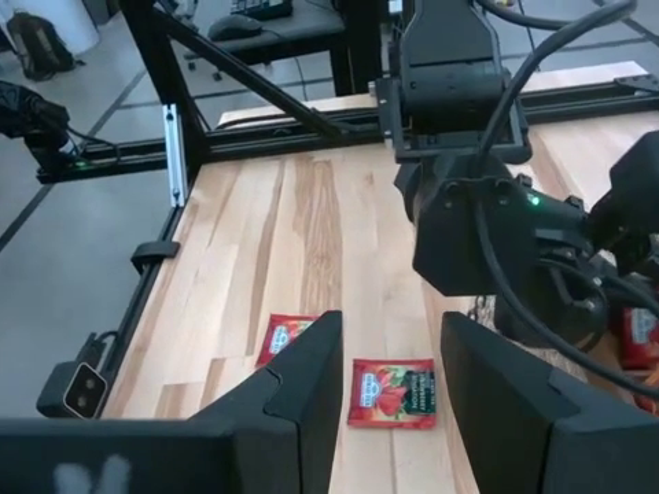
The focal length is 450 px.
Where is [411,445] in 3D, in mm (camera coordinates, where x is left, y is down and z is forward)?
(-67, 162, 360)

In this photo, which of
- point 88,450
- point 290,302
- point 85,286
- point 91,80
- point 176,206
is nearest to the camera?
point 88,450

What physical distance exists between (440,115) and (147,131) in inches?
112.56

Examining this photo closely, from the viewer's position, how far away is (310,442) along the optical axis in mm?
66

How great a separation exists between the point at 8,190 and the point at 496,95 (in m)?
2.992

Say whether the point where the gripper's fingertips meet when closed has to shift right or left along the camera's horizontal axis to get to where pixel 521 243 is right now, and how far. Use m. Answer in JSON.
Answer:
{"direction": "right", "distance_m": 0.083}

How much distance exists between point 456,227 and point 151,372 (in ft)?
1.190

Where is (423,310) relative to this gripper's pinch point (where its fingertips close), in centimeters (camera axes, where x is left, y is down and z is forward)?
(-8.2, 4.7, 34.9)

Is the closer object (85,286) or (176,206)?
(176,206)

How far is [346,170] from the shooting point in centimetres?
66.4

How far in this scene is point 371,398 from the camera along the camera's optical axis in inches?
15.36

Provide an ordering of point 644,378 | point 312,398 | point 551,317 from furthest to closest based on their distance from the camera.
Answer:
point 644,378, point 551,317, point 312,398

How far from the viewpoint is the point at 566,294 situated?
248mm

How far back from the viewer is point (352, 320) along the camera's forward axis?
1.520ft

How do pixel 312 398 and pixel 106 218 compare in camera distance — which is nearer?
pixel 312 398

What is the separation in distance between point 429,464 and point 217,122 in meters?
0.705

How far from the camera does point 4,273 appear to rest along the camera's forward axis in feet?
6.618

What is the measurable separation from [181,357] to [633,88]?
0.756 metres

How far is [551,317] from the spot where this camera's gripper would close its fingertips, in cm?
18.6

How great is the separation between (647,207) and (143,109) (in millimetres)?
3268

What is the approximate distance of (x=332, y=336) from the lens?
8.9 cm

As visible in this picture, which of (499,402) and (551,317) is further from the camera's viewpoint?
(551,317)

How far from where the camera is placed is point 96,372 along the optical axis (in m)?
0.432

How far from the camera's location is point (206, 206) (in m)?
0.655

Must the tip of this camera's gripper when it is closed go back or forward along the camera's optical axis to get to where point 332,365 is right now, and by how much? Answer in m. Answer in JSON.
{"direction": "back", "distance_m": 0.026}

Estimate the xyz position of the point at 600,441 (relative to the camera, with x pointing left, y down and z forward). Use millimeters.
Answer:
(-30, 22, 48)

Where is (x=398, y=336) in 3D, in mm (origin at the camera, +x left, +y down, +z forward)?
(-69, 89, 438)
